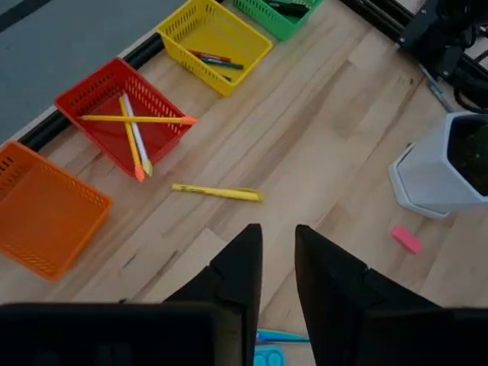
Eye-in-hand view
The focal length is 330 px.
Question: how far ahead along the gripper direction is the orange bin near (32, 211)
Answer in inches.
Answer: 11.6 in ahead.

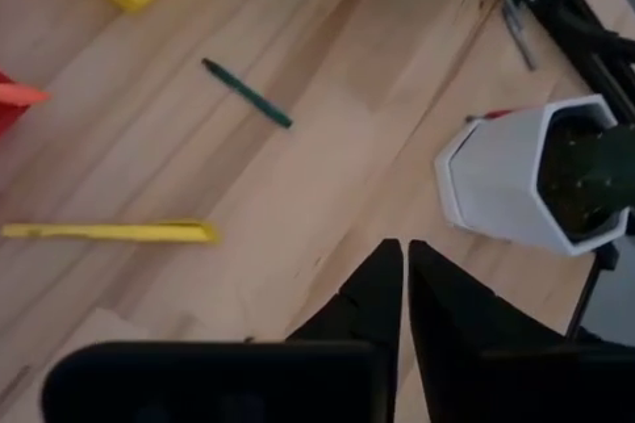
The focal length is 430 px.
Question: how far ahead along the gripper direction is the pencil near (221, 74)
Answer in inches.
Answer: 10.5 in ahead.

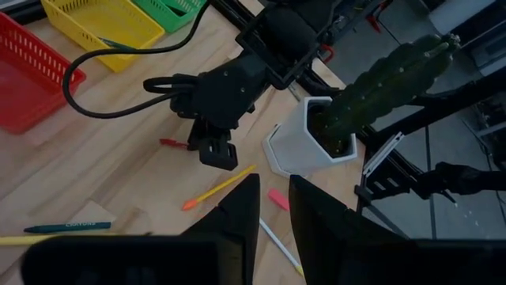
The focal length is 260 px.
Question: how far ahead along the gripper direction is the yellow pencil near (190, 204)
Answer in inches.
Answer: 10.1 in ahead.

